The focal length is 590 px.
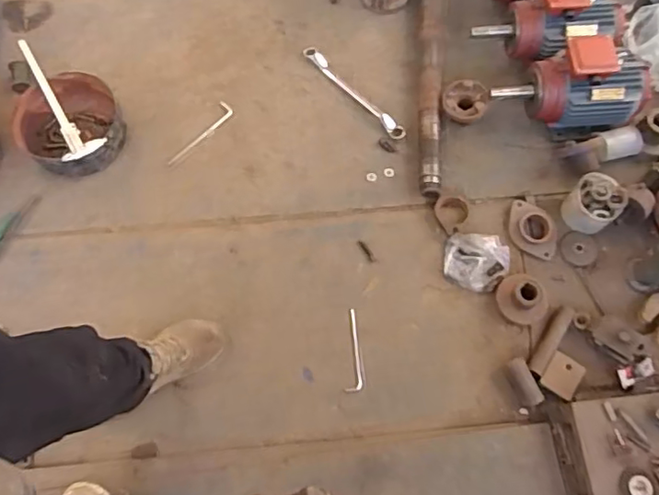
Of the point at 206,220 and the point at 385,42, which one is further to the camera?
the point at 385,42

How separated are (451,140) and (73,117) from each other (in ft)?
3.20

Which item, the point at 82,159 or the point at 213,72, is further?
the point at 213,72

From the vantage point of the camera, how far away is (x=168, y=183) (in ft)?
4.79

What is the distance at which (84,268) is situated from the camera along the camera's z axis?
1.38 metres

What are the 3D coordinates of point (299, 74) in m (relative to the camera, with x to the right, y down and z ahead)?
(-0.081, -0.471, 1.589)

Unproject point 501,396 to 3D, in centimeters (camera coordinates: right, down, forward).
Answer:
(38.0, 32.8, 131.9)

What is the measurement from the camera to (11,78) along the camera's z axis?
152.1 cm

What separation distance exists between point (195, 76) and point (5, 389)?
1101 mm

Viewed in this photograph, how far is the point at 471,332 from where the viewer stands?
1.37 metres

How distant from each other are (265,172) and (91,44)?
60.0 centimetres

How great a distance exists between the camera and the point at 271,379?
1337 mm

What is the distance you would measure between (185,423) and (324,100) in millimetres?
869

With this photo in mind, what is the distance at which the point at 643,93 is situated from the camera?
4.625 feet

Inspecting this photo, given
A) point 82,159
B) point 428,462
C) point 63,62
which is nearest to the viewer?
point 428,462

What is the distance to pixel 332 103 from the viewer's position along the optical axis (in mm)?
1562

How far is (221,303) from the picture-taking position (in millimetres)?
1379

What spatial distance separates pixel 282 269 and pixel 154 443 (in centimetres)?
46.3

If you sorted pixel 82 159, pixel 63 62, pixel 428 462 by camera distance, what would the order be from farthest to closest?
pixel 63 62 > pixel 82 159 > pixel 428 462

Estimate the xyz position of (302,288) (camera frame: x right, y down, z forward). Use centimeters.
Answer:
(-6.3, 9.5, 139.0)

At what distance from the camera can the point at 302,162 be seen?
149.6 centimetres

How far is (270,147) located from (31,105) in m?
0.60
